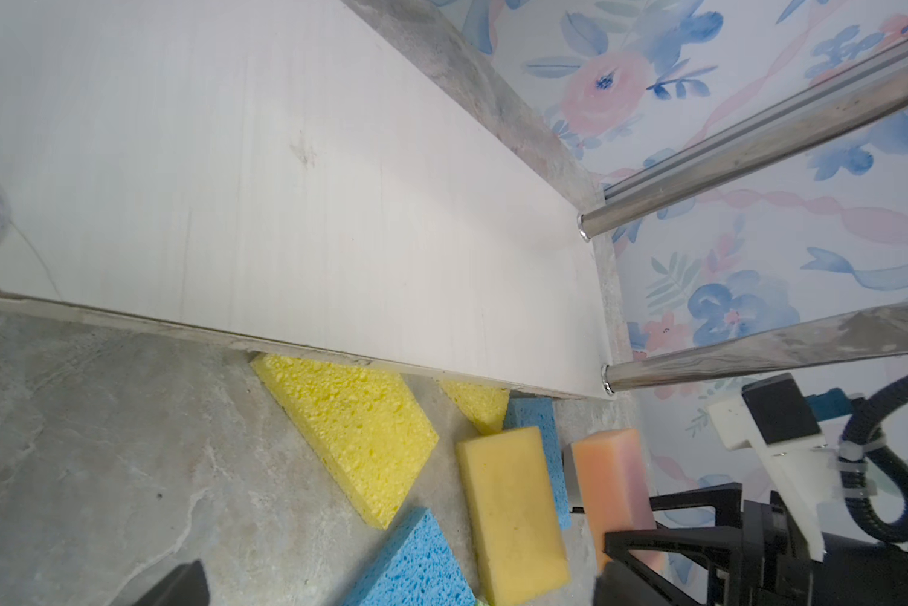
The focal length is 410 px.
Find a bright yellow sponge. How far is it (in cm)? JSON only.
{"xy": [354, 411], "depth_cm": 24.4}
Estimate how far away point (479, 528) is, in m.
0.309
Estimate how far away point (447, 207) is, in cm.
27.1
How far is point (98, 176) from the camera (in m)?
0.131
